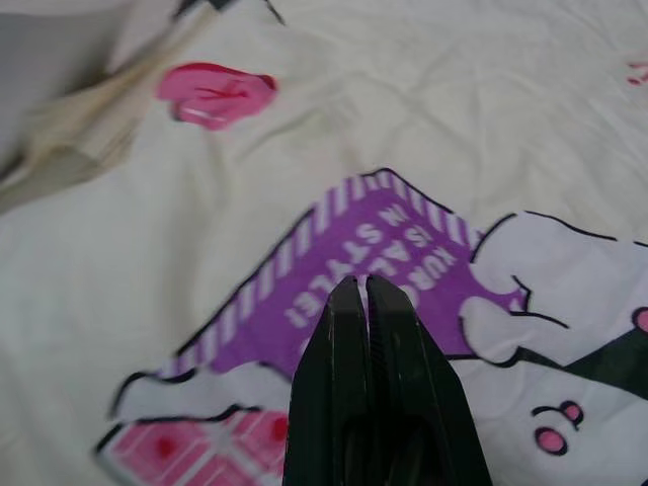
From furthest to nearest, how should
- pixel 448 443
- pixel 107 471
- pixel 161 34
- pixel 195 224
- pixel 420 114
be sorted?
pixel 161 34
pixel 420 114
pixel 195 224
pixel 107 471
pixel 448 443

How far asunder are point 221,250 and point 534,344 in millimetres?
127

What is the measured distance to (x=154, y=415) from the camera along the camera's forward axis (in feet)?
0.489

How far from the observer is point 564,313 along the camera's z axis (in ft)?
0.505

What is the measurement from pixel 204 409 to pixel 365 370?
0.329 feet

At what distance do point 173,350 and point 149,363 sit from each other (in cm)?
1.0

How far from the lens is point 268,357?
15.3 cm

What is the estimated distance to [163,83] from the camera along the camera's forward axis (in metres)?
0.238

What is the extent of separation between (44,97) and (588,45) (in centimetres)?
33.7

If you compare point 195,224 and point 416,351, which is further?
point 195,224

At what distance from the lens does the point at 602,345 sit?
14.8cm

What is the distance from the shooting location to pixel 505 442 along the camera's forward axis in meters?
0.138

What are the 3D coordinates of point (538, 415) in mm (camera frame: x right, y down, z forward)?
(73, 61, 140)

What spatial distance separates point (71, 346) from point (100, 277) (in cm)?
2.9

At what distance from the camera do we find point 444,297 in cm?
16.0

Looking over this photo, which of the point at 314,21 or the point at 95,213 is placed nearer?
the point at 95,213

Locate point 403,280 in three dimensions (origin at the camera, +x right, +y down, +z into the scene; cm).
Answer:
(3.1, 1.7, 16.1)

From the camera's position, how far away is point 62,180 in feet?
0.691

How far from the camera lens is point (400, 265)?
165 mm

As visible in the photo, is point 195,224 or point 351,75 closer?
point 195,224

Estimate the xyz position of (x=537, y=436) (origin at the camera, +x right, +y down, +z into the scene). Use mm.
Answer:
(71, 67, 137)

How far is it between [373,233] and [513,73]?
16.0 cm

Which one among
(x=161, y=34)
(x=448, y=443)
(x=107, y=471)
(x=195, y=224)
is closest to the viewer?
(x=448, y=443)
